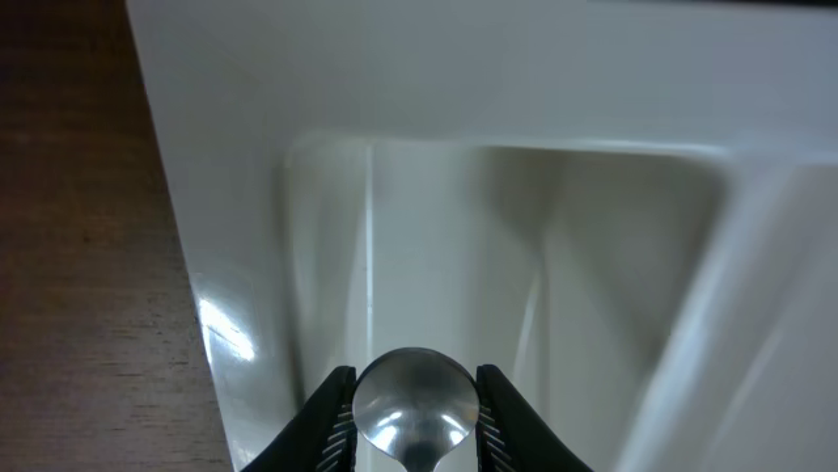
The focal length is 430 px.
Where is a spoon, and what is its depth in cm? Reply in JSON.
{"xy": [414, 401], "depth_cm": 8.2}
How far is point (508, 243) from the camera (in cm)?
12.5
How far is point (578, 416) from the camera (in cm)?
15.6
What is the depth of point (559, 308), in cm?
13.5
